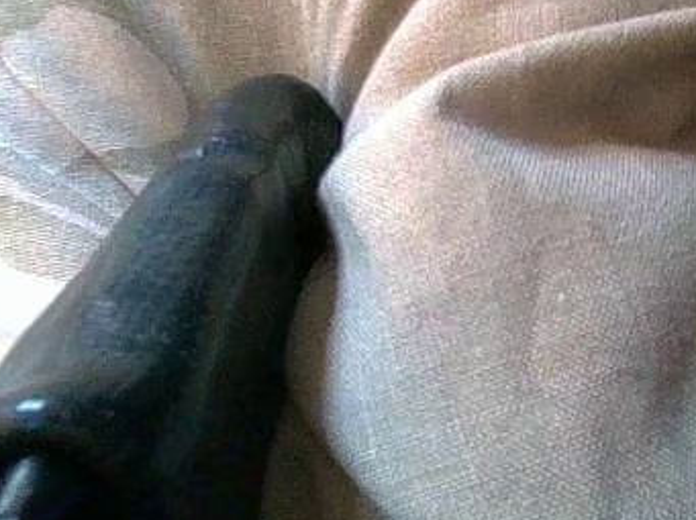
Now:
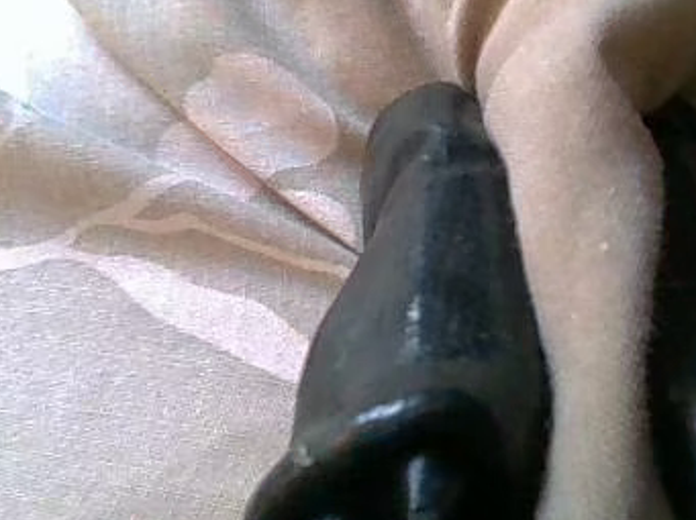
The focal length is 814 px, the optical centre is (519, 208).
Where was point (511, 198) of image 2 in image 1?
moved
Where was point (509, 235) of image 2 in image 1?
moved
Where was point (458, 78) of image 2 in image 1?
moved
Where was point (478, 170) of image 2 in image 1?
moved
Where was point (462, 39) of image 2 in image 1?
moved
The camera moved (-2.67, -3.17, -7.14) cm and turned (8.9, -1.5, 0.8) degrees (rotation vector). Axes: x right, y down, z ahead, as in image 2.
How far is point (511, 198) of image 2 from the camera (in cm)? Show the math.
In image 1: it moved, so can't triangulate
Depth: about 6.1 cm
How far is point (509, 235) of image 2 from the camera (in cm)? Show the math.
In image 1: it moved, so can't triangulate
Depth: about 5.9 cm
